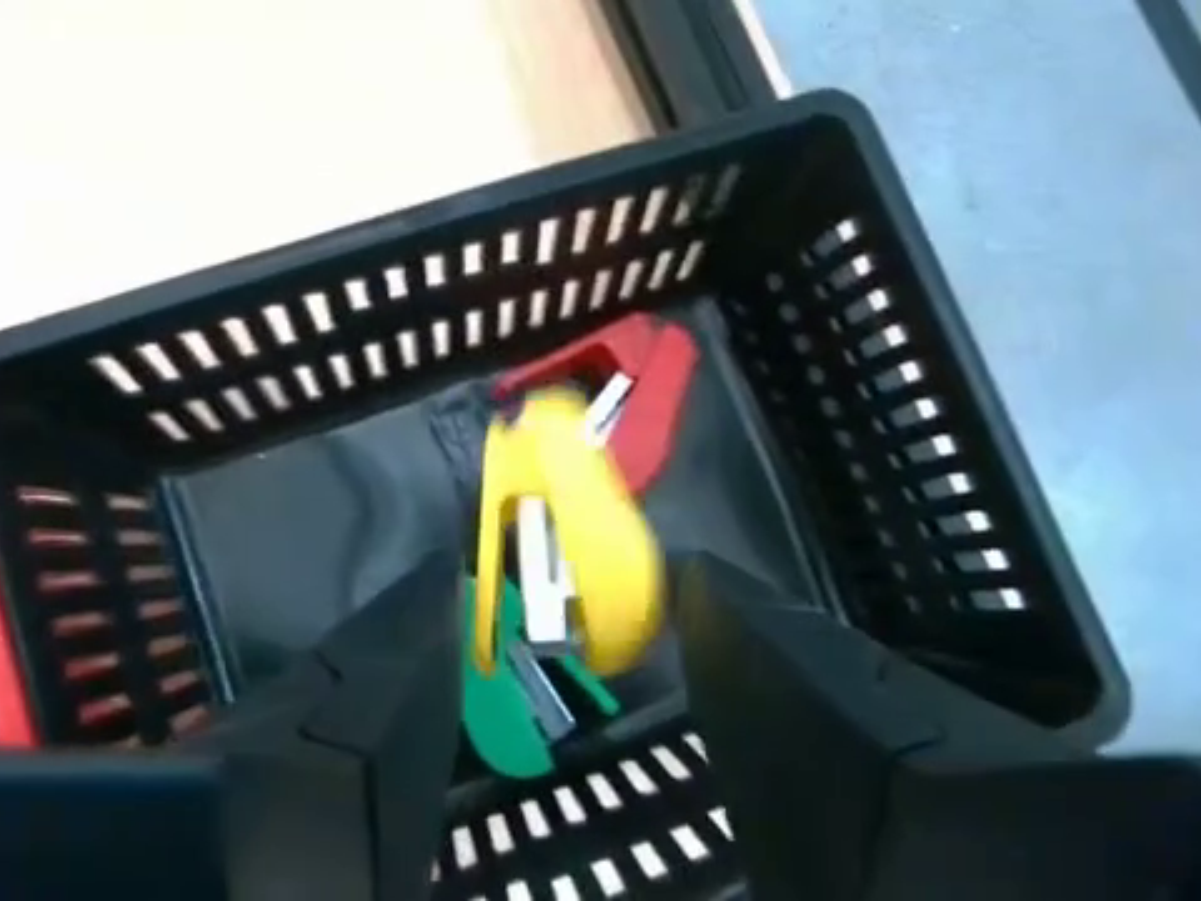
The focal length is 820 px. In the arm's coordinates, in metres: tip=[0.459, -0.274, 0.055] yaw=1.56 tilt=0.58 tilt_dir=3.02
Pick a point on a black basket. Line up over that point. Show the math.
Black basket: pixel (881, 376)
Going straight down, the gripper lands at: (530, 601)
Gap right in the picture ≈ 0.060 m
Gap up in the picture ≈ 0.040 m
Picture right, in the arm's axes = (cos(yaw), sin(yaw)) = (cos(1.56), sin(1.56)) = (0.011, 1.000)
Picture up, in the arm's axes = (-sin(yaw), cos(yaw)) = (-1.000, 0.011)
Move = gap right * picture right + gap up * picture up = 0.060 * (0.011, 1.000) + 0.040 * (-1.000, 0.011) = (-0.039, 0.060) m
Goal = tip + move = (0.459, -0.274) + (-0.039, 0.060) = (0.420, -0.214) m
Distance to move = sqrt((-0.039)^2 + 0.060^2) = 0.072 m
Already lined up (within 0.02 m)? 0.072 >= 0.02, so no
